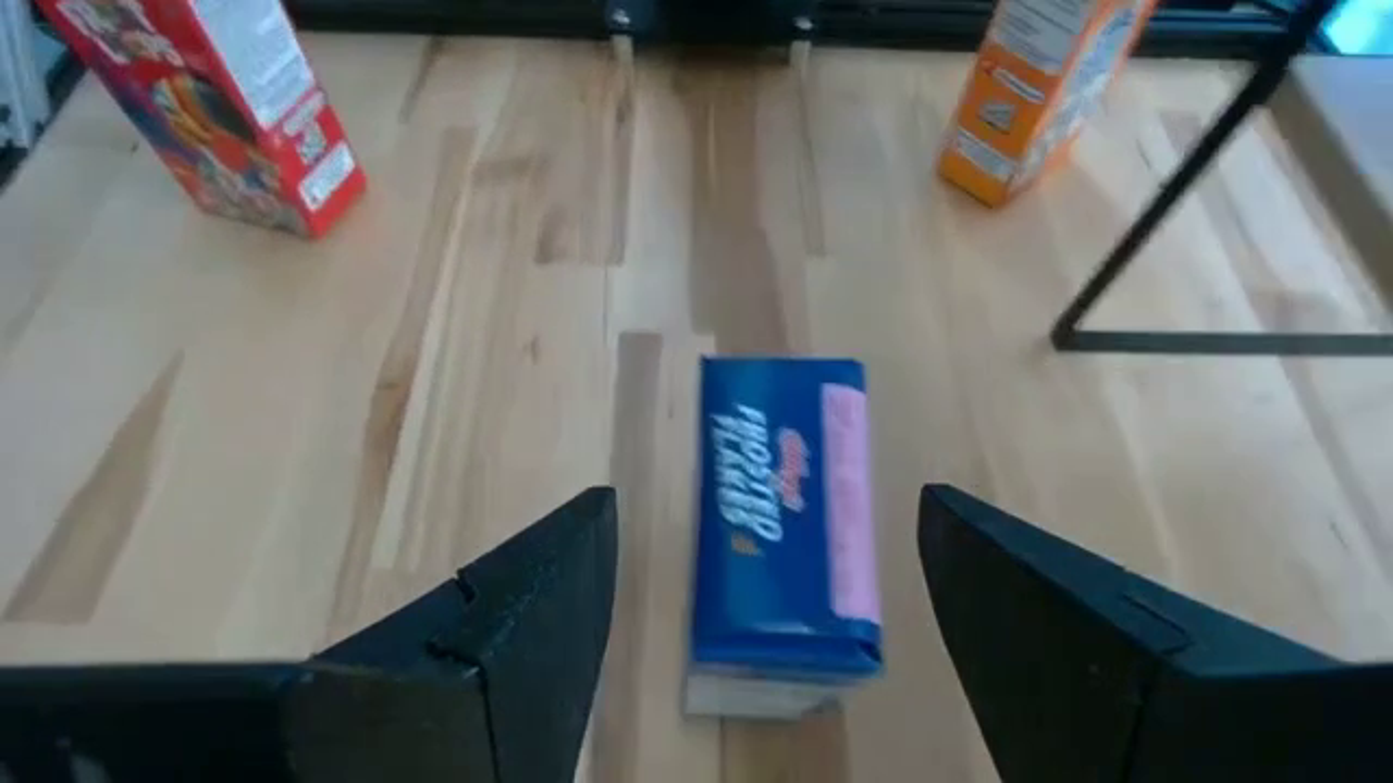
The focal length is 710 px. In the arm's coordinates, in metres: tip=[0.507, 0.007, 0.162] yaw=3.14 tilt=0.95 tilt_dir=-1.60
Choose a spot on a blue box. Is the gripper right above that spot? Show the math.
Blue box: at (786, 601)
Spot straight below the gripper: (756, 592)
Offset right in the image ≈ 0.006 m
Offset up in the image ≈ -0.001 m
Image right, in the arm's axes = (cos(yaw), sin(yaw)) = (cos(3.14), sin(3.14)) = (-1.000, 0.002)
Image up, in the arm's axes = (-sin(yaw), cos(yaw)) = (-0.002, -1.000)
Move = offset right × image right + offset up × image up = 0.006 × (-1.000, 0.002) + (-0.001) × (-0.002, -1.000) = (-0.006, 0.001) m
Target = tip + move = (0.507, 0.007) + (-0.006, 0.001) = (0.501, 0.008) m
Distance to move = √((-0.006)² + 0.001²) = 0.006 m
Lined up (within 0.02 m)? 0.006 < 0.02, so yes
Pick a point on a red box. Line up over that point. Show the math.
Red box: at (201, 64)
Spot straight below the gripper: (756, 592)
Offset right in the image ≈ -0.204 m
Offset up in the image ≈ 0.211 m
Image right, in the arm's axes = (cos(yaw), sin(yaw)) = (cos(3.14), sin(3.14)) = (-1.000, 0.002)
Image up, in the arm's axes = (-sin(yaw), cos(yaw)) = (-0.002, -1.000)
Move = offset right × image right + offset up × image up = -0.204 × (-1.000, 0.002) + 0.211 × (-0.002, -1.000) = (0.204, -0.211) m
Target = tip + move = (0.507, 0.007) + (0.204, -0.211) = (0.711, -0.204) m
Distance to move = √(0.204² + (-0.211)²) = 0.293 m
Lined up to begin with (within 0.02 m)? 0.293 ≥ 0.02, so no
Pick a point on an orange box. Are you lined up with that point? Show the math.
Orange box: at (1056, 44)
Spot straight below the gripper: (756, 592)
Offset right in the image ≈ 0.140 m
Offset up in the image ≈ 0.243 m
Image right, in the arm's axes = (cos(yaw), sin(yaw)) = (cos(3.14), sin(3.14)) = (-1.000, 0.002)
Image up, in the arm's axes = (-sin(yaw), cos(yaw)) = (-0.002, -1.000)
Move = offset right × image right + offset up × image up = 0.140 × (-1.000, 0.002) + 0.243 × (-0.002, -1.000) = (-0.140, -0.243) m
Target = tip + move = (0.507, 0.007) + (-0.140, -0.243) = (0.367, -0.236) m
Distance to move = √((-0.140)² + (-0.243)²) = 0.280 m
Lined up (within 0.02 m)? 0.280 ≥ 0.02, so no
